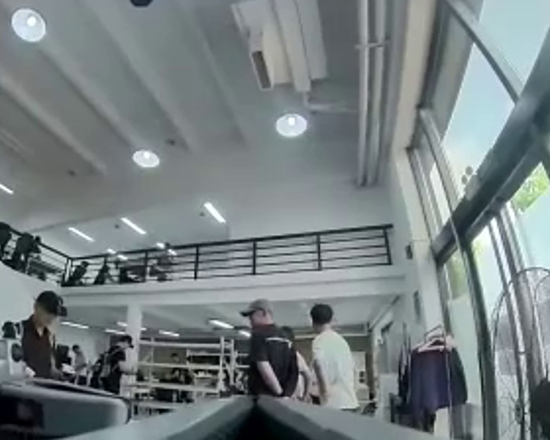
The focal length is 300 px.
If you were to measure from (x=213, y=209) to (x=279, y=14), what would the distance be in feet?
12.759

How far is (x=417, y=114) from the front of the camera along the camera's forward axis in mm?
4022

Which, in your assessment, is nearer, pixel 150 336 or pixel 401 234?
pixel 401 234

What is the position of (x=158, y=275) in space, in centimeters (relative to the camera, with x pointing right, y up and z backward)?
(-245.1, -115.2, -583.7)

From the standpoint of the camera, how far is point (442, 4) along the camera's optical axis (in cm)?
257.0

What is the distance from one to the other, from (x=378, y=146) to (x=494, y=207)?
9.419 ft

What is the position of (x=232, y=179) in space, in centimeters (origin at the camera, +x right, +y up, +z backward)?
(-83.5, 81.1, -586.2)

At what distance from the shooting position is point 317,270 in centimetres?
523.6

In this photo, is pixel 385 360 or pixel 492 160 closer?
pixel 492 160

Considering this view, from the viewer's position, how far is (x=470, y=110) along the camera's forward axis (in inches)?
101.84

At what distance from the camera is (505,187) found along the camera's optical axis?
6.788 ft

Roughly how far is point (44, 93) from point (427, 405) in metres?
7.400

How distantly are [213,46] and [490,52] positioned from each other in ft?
11.627

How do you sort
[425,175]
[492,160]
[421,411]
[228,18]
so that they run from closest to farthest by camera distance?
[492,160], [421,411], [228,18], [425,175]

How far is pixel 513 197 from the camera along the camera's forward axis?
2.031m

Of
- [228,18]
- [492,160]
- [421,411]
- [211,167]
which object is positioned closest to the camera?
[492,160]

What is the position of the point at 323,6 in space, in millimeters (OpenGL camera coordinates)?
(640, 2736, -3419)

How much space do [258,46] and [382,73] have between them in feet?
5.485

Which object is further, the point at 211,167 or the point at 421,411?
the point at 211,167

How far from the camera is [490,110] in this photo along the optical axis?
2.211 meters

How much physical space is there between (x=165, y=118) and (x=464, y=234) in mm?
5242

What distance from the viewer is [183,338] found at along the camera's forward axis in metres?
5.544

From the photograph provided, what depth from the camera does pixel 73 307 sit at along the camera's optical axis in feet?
18.845
